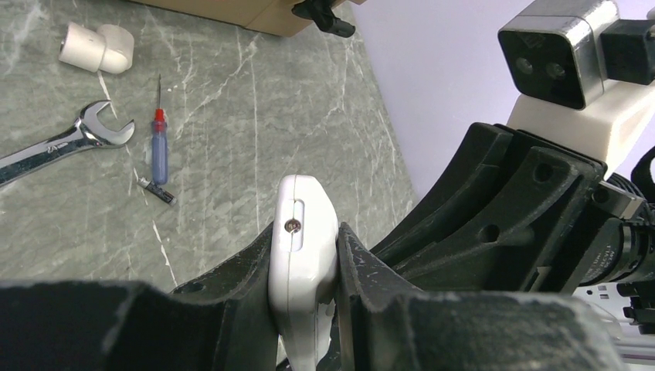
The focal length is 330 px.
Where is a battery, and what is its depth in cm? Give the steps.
Location: (153, 188)
Edge pixels: (139, 179), (175, 203)
Size in the image = √((175 - 139)² + (203 - 179)²) = 43 px
Real size ≈ 4.4 cm
Depth = focal length × real size / size in the image = 330 × 4.4 / 43 = 33.8 cm
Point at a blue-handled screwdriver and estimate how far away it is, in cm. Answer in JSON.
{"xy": [160, 142], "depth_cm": 35.9}
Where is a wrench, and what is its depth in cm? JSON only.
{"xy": [87, 135], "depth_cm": 31.2}
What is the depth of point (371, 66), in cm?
80.1
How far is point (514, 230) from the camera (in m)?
0.137
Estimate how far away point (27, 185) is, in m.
0.278
